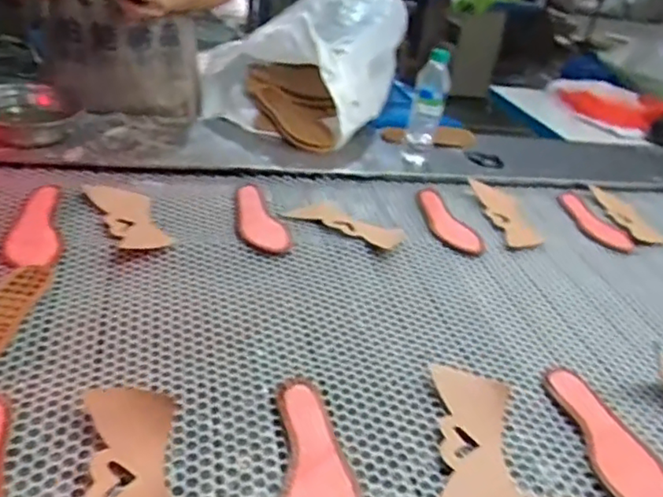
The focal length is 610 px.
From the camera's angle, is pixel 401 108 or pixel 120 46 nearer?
pixel 120 46

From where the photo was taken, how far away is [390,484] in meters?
0.610

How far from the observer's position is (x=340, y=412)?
0.682 meters

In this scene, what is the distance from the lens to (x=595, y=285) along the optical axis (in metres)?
1.015

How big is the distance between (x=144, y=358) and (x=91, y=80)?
0.637 meters

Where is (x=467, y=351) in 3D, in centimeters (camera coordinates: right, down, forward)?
(17.9, 13.7, 79.9)

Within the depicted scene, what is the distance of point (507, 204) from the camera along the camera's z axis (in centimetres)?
116.2

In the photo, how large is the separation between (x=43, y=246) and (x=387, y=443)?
1.792 ft

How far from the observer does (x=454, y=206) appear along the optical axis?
1.149m

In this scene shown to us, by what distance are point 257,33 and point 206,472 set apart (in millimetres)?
933

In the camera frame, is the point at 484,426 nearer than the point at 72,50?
Yes

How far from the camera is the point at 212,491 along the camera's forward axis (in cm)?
57.1

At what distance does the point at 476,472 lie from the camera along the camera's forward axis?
62.5 cm

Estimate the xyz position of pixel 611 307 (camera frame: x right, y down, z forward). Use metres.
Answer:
(0.439, 0.092, 0.950)

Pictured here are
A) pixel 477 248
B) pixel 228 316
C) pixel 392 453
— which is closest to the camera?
pixel 392 453

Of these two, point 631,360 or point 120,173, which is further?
point 120,173

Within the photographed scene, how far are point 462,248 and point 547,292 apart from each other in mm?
150

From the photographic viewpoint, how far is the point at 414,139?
1244mm

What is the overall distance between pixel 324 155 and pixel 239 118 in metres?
0.206

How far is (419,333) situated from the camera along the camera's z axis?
0.826 metres

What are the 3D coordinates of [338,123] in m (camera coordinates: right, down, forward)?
(0.015, -0.254, 1.224)

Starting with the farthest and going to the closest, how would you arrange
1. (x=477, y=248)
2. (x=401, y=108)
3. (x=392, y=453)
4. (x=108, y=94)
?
(x=401, y=108), (x=108, y=94), (x=477, y=248), (x=392, y=453)

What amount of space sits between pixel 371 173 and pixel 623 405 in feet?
2.094
